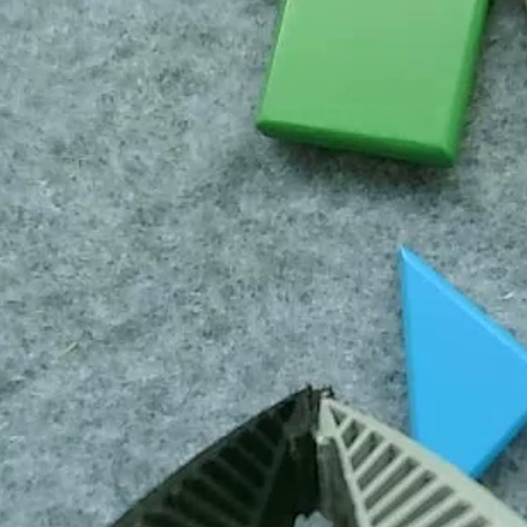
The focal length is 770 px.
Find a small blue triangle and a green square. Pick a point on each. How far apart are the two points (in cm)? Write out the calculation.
Small blue triangle: at (478, 385), depth ≈ 12.5 cm
Green square: at (381, 19), depth ≈ 13.3 cm
Difference in the image plane ≈ 6.3 cm
Depth difference = 13.3 - 12.5 = 0.8 cm
Total distance = √(difference in the image plane² + depth difference²) = √(6.3² + 0.8²) = 6.4 cm
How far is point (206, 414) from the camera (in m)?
0.14
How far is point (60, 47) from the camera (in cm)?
15.3
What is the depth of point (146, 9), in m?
0.15
